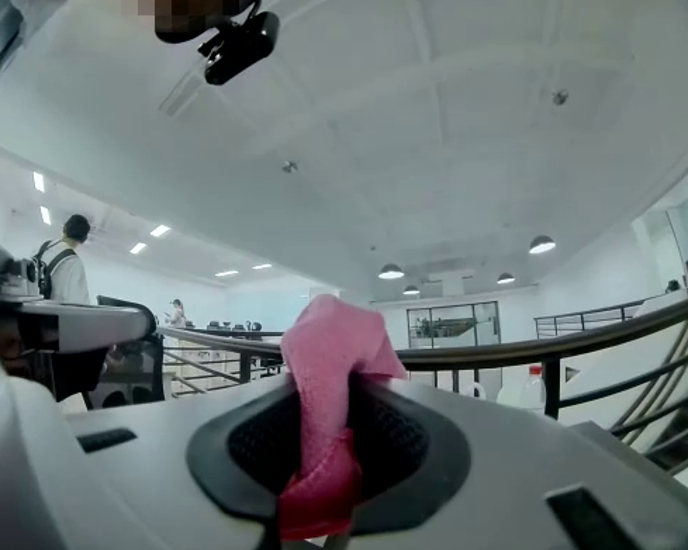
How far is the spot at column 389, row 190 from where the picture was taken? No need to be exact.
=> 3.7 meters
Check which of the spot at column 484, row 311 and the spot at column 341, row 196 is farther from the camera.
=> the spot at column 484, row 311
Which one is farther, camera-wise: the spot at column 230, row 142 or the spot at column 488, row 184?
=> the spot at column 488, row 184
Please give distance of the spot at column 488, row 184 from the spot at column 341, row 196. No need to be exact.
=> 2.8 meters
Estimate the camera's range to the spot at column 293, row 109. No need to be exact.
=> 2.1 meters
